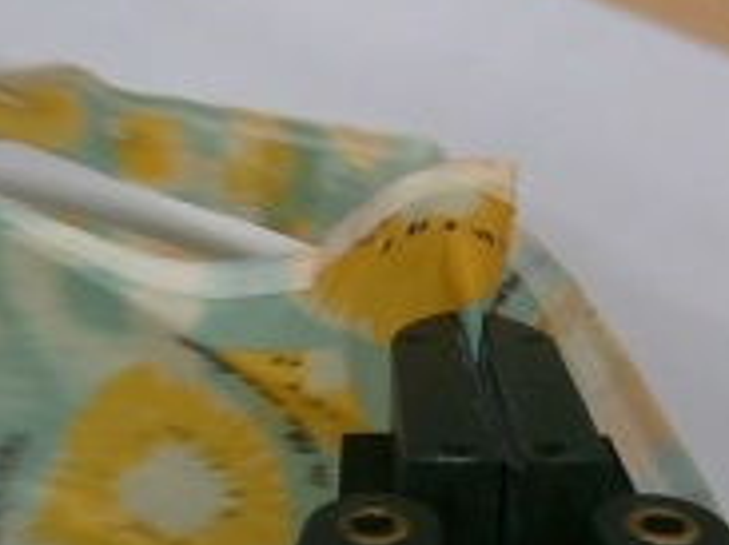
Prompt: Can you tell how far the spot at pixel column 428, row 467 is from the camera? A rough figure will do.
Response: 8 cm

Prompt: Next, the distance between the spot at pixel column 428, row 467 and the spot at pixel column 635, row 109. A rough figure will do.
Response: 27 cm

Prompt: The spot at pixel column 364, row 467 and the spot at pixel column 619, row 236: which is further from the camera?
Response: The spot at pixel column 619, row 236

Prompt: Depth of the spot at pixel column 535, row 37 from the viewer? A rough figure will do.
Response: 34 cm

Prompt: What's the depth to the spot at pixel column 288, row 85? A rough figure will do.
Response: 32 cm

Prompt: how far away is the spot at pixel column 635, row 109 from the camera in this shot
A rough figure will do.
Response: 32 cm

